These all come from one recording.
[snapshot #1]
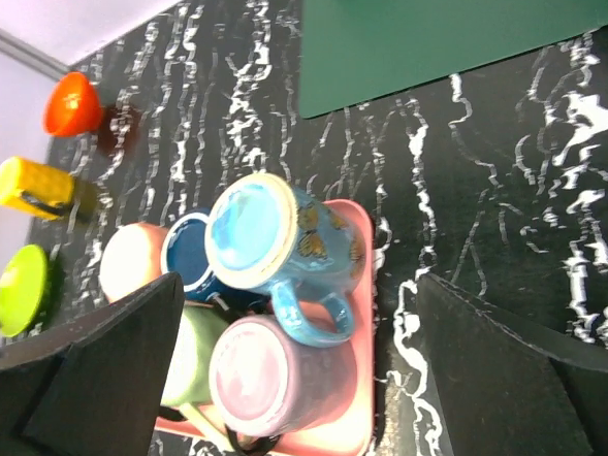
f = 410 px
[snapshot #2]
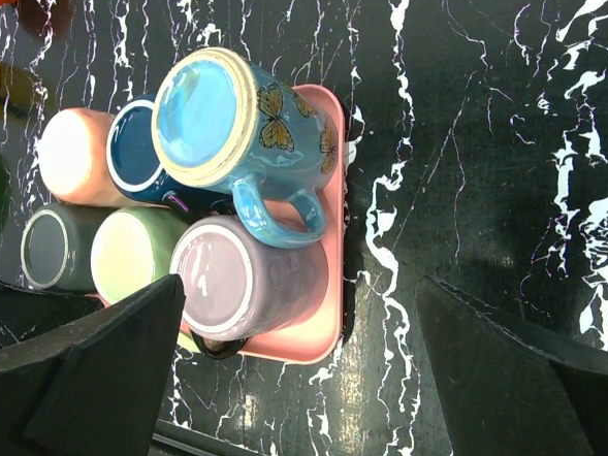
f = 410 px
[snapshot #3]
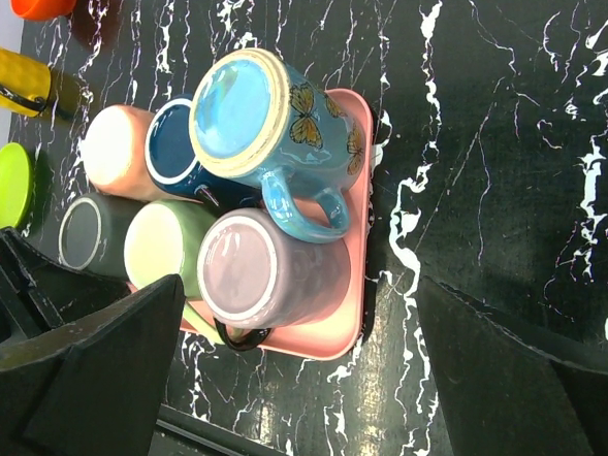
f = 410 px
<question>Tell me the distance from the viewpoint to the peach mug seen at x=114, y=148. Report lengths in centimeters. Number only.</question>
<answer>35.6</answer>
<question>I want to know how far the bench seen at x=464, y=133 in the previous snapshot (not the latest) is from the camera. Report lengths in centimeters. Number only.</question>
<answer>27.6</answer>
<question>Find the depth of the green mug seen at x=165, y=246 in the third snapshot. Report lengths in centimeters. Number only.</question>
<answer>31.1</answer>
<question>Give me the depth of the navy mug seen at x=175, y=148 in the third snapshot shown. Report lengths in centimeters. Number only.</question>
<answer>32.4</answer>
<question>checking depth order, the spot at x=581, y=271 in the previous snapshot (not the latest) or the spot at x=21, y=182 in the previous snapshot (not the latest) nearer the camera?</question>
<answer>spot at x=581, y=271 in the previous snapshot (not the latest)</answer>
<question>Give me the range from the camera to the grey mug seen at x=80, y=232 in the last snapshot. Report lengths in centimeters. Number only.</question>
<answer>37.6</answer>
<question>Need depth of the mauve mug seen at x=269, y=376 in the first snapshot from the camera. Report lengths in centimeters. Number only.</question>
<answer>27.3</answer>
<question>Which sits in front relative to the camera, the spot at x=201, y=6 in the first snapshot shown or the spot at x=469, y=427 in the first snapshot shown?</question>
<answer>spot at x=469, y=427 in the first snapshot shown</answer>
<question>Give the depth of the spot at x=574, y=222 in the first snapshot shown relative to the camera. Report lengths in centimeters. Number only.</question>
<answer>27.6</answer>
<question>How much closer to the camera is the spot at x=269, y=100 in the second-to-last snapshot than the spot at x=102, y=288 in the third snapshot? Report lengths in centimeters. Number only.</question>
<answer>13.0</answer>
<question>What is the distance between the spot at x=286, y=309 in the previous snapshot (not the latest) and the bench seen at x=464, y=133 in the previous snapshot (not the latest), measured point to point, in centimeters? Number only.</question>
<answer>17.1</answer>
